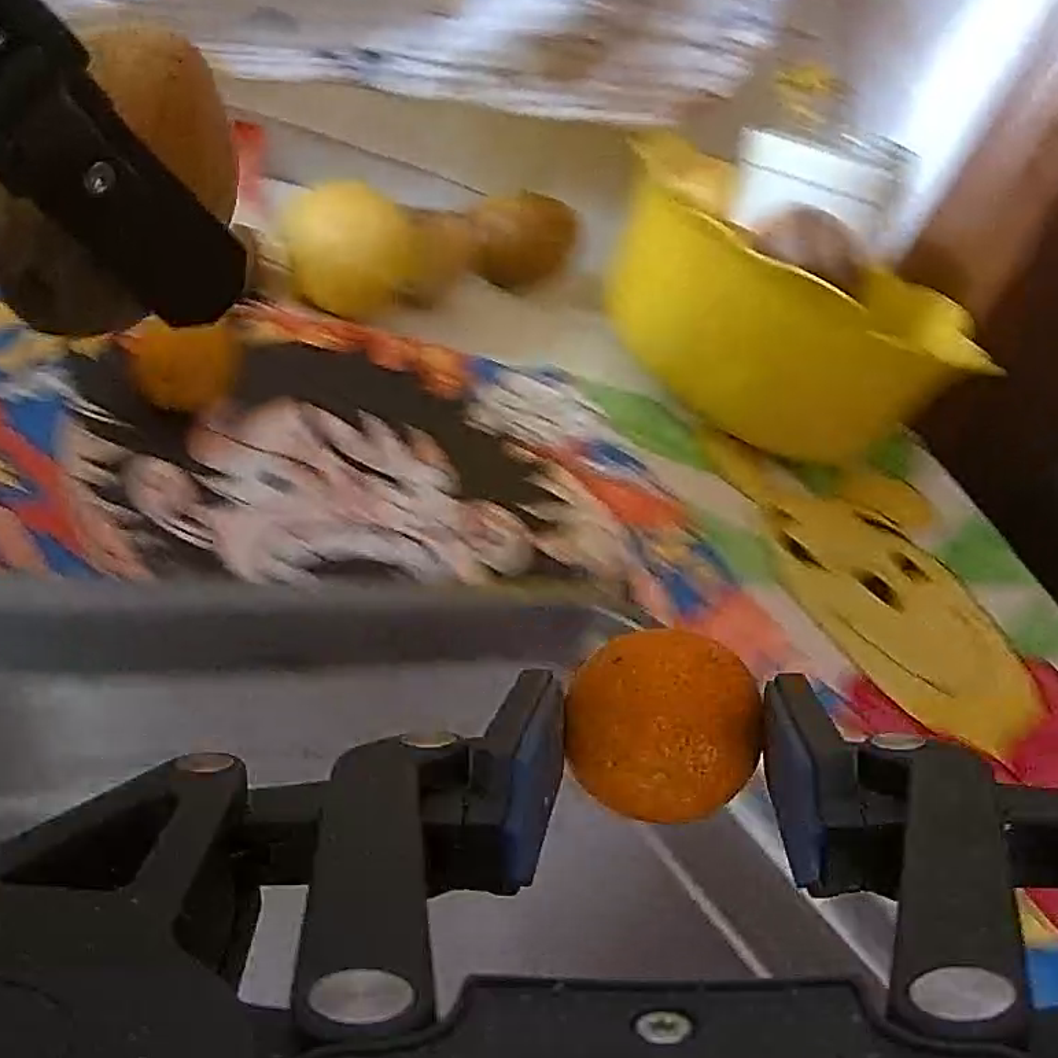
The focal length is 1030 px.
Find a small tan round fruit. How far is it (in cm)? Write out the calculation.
Pixel: (526, 235)
Edge pixels: (522, 194), (532, 285)
Size in the image = sqrt((532 - 522)^2 + (285 - 194)^2) = 92 px
Actual size: about 4.8 cm
Distance from the camera = focal length * actual size / size in the image = 1030 * 4.8 / 92 = 53.7 cm
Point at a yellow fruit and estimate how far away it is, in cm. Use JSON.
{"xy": [350, 240], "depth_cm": 38.8}
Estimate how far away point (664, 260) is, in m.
0.483
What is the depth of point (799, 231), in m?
0.437
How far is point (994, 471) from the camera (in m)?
0.735
